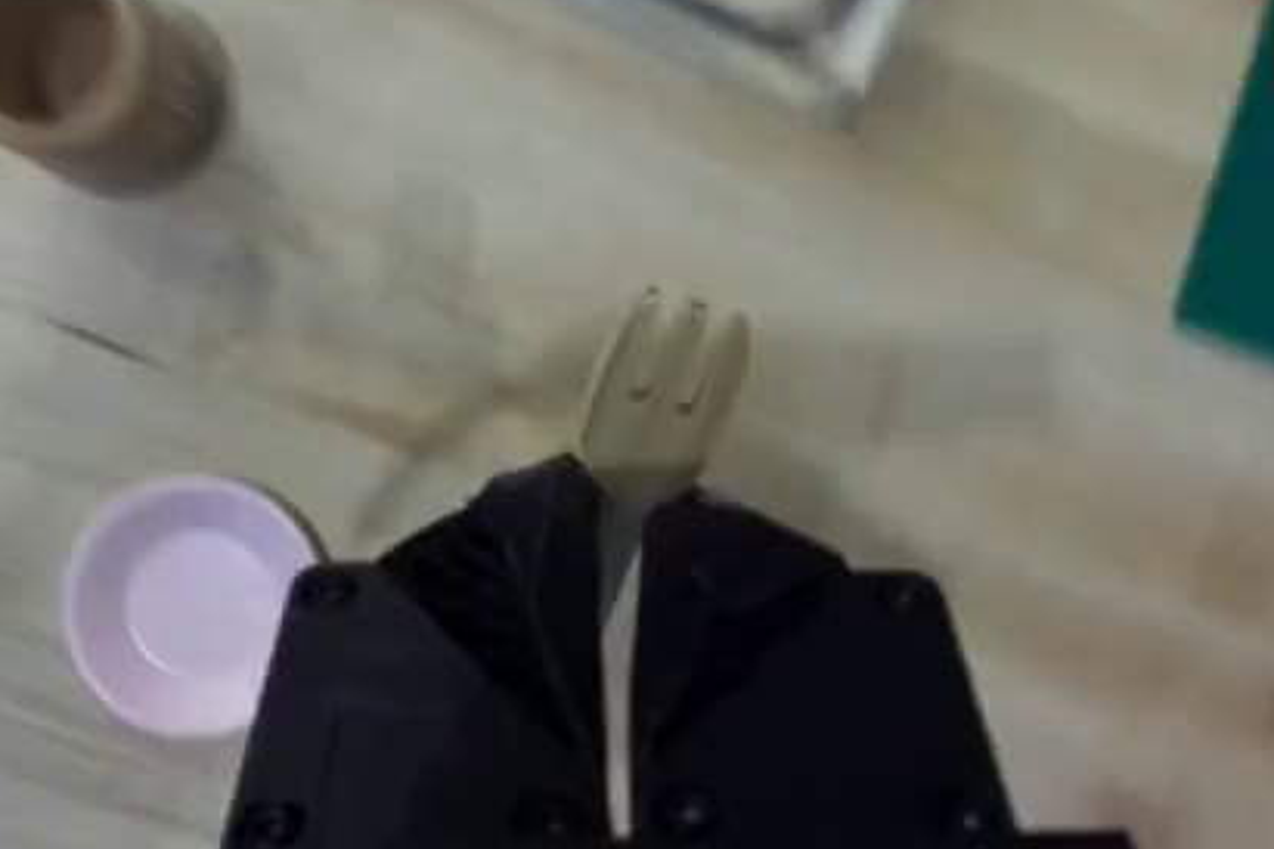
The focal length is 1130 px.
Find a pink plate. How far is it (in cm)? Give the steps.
Pixel: (196, 549)
Endpoints: (128, 720), (224, 482)
Size in the image = √((224 − 128)² + (720 − 482)²) = 257 px
Physical size ≈ 7.9 cm
Distance from the camera = focal length × physical size ÷ size in the image = 1130 × 7.9 ÷ 257 = 34.7 cm
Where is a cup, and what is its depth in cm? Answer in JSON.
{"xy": [79, 66], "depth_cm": 32.7}
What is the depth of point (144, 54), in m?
0.30
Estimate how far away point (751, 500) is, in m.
0.37
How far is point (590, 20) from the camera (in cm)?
36.7
